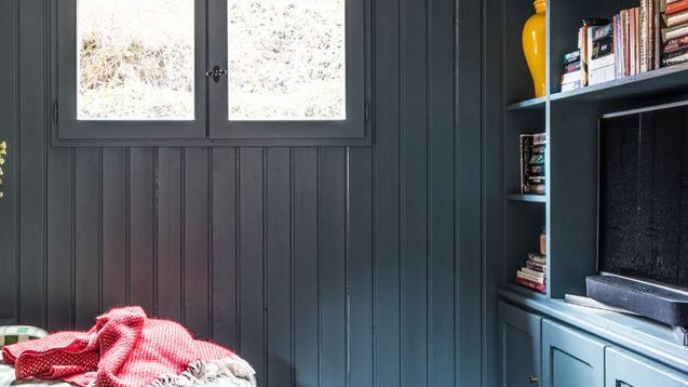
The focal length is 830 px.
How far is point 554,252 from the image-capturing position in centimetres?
322

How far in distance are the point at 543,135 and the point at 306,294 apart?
1.16 meters

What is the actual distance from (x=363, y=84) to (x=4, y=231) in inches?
65.4

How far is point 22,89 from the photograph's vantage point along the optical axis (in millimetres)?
3406

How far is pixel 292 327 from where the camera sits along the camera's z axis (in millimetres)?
3561

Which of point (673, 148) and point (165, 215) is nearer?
point (673, 148)

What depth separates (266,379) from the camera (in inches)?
139

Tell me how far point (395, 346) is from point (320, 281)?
1.43 feet

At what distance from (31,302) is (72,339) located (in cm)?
71

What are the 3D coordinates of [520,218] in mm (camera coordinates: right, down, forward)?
(745, 114, 3709)

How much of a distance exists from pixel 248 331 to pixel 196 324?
0.23 metres

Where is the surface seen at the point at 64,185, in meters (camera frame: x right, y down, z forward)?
(-1.19, -0.04, 3.42)

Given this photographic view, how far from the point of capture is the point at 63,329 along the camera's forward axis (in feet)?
11.1

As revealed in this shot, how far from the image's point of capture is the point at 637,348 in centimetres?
253

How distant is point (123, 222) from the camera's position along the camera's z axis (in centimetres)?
345

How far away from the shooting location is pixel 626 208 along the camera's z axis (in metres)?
2.97

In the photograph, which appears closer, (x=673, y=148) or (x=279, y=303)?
(x=673, y=148)

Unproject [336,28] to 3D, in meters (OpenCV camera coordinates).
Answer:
(-0.04, -0.71, 3.64)

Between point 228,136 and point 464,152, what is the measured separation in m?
1.03

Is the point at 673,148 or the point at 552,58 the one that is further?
the point at 552,58

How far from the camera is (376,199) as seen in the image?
363 centimetres
